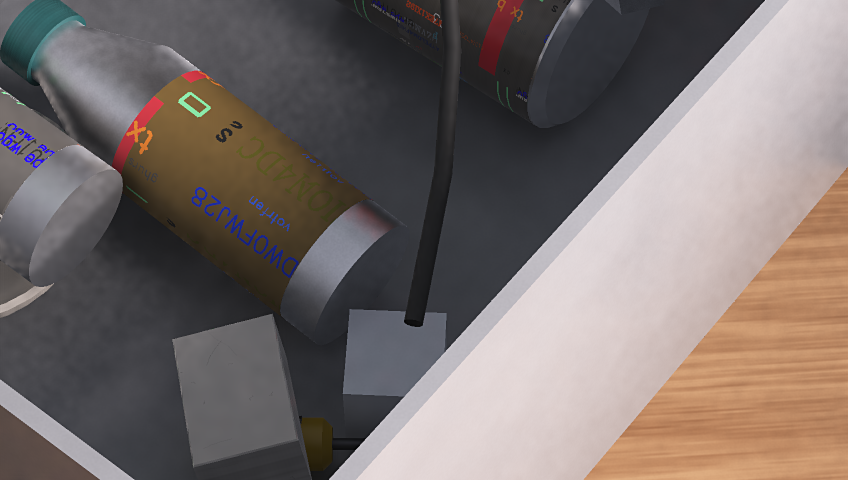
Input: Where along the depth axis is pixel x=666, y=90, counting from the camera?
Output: Pixel x=666, y=90 lies at roughly 87.5 centimeters from the camera.
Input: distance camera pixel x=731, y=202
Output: Pixel x=731, y=202 is at a depth of 75.4 centimeters.
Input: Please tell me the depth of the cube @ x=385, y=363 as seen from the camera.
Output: From the viewpoint of this photo, the cube @ x=385, y=363 is 77.5 centimeters away.
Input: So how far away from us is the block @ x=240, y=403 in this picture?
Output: Along the camera's viewing axis, the block @ x=240, y=403 is 75.1 centimeters out.
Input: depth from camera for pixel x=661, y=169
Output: Pixel x=661, y=169 sits 67.2 centimeters from the camera.
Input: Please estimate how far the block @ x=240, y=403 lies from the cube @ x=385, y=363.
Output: The block @ x=240, y=403 and the cube @ x=385, y=363 are 5.3 centimeters apart.
